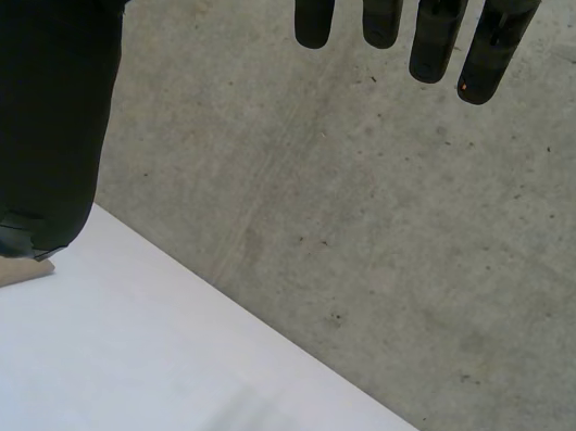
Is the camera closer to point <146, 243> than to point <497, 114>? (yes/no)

No

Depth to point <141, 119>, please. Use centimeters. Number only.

78

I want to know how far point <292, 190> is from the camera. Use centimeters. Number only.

69

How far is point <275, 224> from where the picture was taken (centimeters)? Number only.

70

